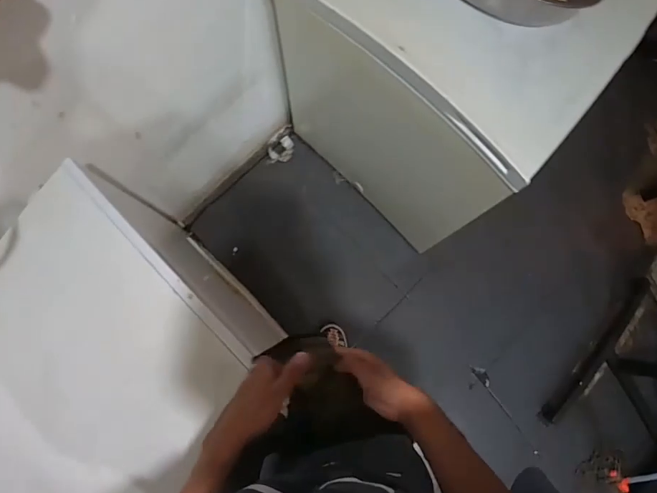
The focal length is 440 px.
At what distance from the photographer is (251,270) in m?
1.49

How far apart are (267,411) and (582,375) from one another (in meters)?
1.41

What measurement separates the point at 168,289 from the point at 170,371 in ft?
0.41

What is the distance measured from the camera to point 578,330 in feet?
4.69

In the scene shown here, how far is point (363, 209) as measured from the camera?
149.3 centimetres

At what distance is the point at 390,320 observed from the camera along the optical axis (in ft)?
4.79

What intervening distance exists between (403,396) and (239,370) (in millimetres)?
242

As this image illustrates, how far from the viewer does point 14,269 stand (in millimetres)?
633

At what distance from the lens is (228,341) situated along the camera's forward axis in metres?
0.62

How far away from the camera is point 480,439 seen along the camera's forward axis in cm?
137.0

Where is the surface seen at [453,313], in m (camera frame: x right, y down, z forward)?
(0.430, 0.215, 1.452)

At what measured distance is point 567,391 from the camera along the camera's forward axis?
138.2cm

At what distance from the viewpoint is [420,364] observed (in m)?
1.42

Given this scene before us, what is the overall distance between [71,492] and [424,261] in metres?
1.23

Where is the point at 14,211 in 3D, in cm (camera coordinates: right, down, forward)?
(-58.9, -8.8, 68.6)

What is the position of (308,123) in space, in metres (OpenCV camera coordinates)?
(-0.054, -0.407, 1.423)

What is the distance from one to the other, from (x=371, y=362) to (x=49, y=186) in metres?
0.61

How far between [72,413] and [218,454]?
36.2 centimetres
